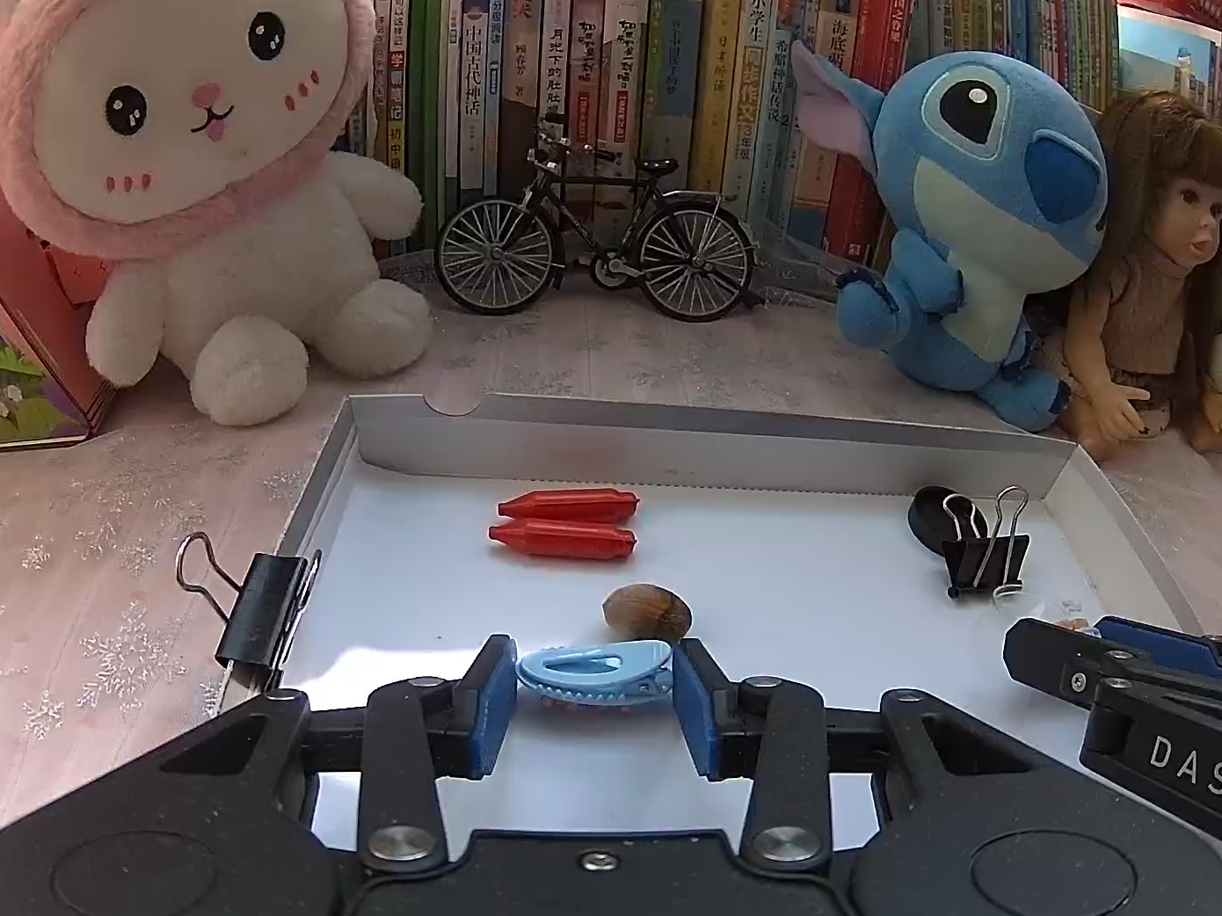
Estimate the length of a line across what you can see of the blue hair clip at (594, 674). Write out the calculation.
True size ≈ 1.5 cm
Opposite edges: (593, 646), (597, 706)
Apparent size = √((597 - 593)² + (706 - 646)²) = 60 px
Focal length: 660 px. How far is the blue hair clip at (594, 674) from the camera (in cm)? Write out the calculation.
Depth = focal length × true size / apparent size = 660 × 1.5 / 60 = 16.5 cm
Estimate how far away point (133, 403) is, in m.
0.259
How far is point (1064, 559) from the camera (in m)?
0.222
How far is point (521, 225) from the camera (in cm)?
33.9
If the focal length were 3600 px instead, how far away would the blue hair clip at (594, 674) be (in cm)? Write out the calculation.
Depth = focal length × true size / apparent size = 3600 × 1.5 / 60 = 90.0 cm
